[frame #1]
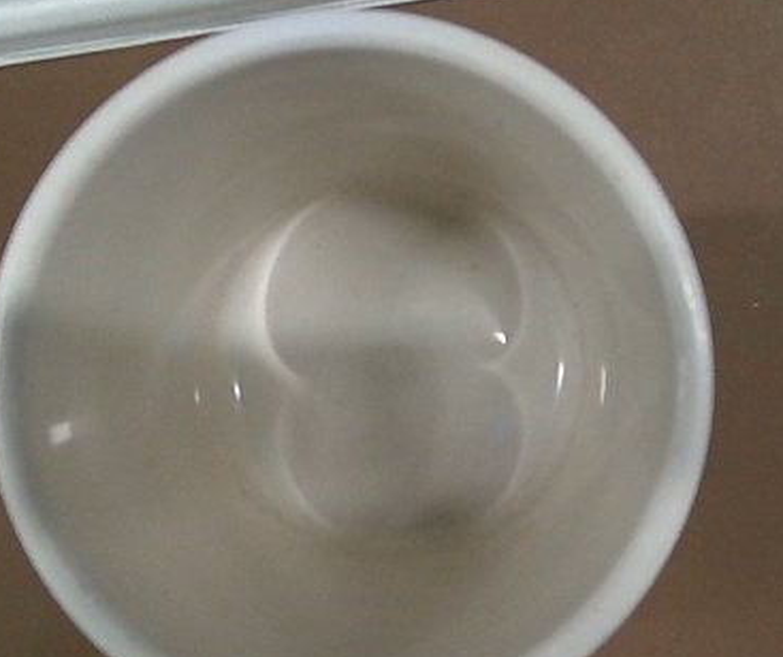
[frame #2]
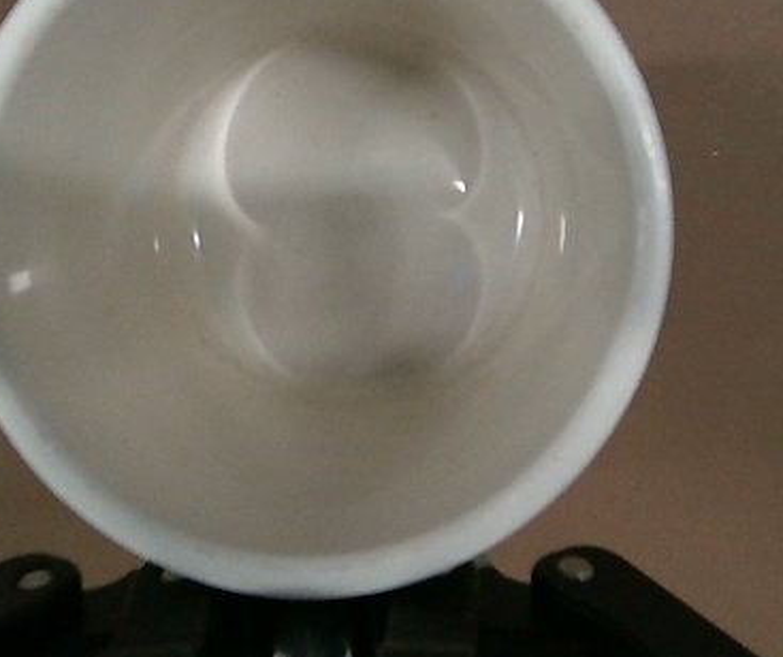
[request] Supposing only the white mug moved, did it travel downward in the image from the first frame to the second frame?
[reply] no
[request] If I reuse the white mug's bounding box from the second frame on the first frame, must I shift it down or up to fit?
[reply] down
